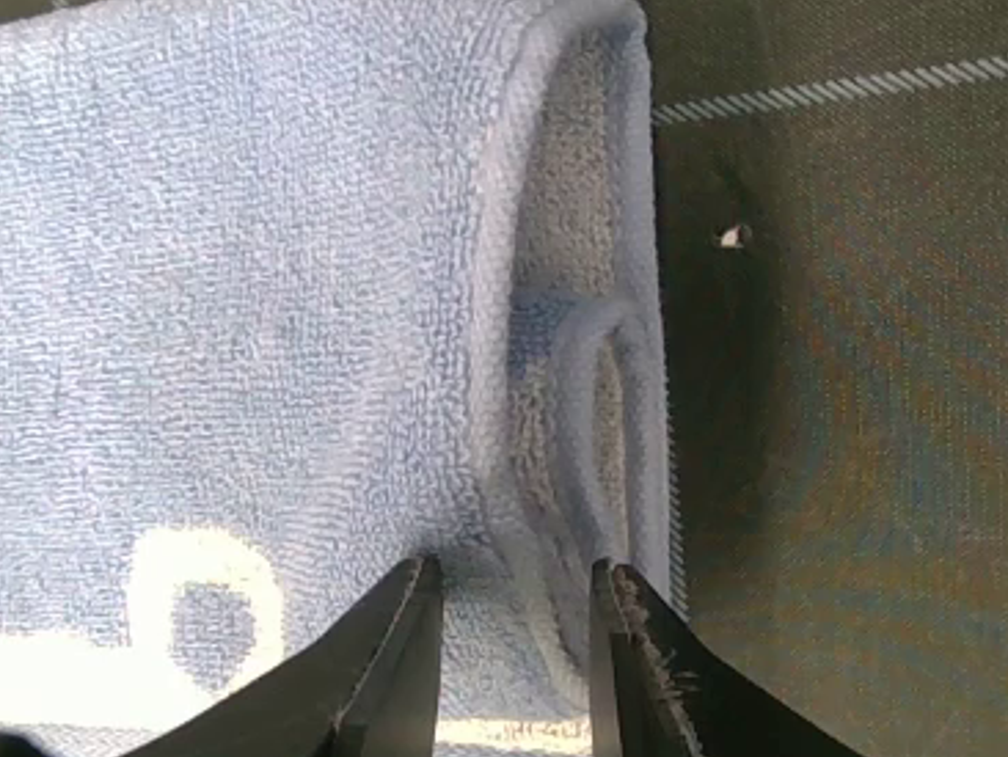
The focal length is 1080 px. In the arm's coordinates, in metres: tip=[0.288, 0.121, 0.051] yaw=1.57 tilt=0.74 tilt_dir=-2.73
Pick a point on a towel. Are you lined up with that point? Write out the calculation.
Towel: pixel (89, 337)
Going straight down, the gripper lands at: (524, 585)
Error right in the image ≈ -0.078 m
Error up in the image ≈ 0.032 m
Image right, in the arm's axes = (cos(yaw), sin(yaw)) = (cos(1.57), sin(1.57)) = (0.001, 1.000)
Image up, in the arm's axes = (-sin(yaw), cos(yaw)) = (-1.000, 0.001)
Move = error right * image right + error up * image up = -0.078 * (0.001, 1.000) + 0.032 * (-1.000, 0.001) = (-0.032, -0.078) m
Goal = tip + move = (0.288, 0.121) + (-0.032, -0.078) = (0.256, 0.043) m
Length of the move = sqrt((-0.032)^2 + (-0.078)^2) = 0.084 m
Lined up (within 0.02 m)? 0.084 >= 0.02, so no
